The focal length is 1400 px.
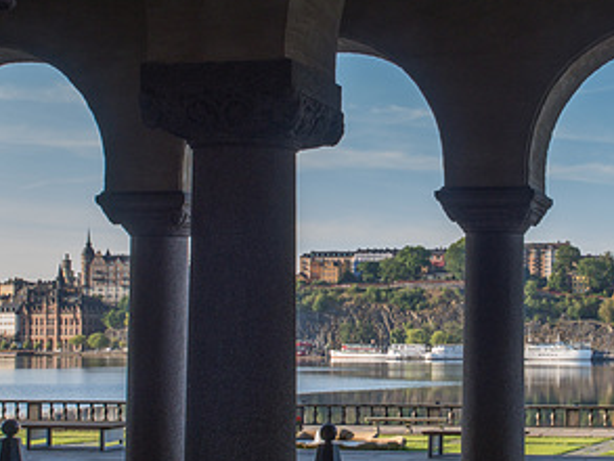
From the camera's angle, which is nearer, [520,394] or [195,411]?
[195,411]

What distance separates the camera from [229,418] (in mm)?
8680

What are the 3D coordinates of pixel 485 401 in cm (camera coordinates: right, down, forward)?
(186, 179, 1453)

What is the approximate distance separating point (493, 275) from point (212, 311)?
21.0 feet

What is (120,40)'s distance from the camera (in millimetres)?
16127

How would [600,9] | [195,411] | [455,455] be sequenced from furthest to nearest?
[455,455] > [600,9] > [195,411]

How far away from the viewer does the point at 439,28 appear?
48.6ft

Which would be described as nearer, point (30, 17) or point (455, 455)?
point (30, 17)

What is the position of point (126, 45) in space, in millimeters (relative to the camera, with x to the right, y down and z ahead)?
(-2023, -2094, 16104)

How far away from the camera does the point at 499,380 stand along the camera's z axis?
14.5 metres

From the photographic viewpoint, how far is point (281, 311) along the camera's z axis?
347 inches

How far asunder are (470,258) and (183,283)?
330cm

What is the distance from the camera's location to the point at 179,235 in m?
16.1

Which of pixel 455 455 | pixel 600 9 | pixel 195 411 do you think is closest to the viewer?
pixel 195 411

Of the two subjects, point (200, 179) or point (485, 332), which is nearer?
point (200, 179)

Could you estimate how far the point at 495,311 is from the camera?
1460cm

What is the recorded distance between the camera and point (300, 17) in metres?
8.96

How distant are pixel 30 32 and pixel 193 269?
8.38 m

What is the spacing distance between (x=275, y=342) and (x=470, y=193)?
6.20m

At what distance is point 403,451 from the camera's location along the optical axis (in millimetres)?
24559

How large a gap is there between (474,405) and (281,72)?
6.77 meters

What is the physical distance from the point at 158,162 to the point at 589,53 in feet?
16.2

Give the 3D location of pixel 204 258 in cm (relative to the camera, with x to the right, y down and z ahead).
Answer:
(-63, 18, 878)
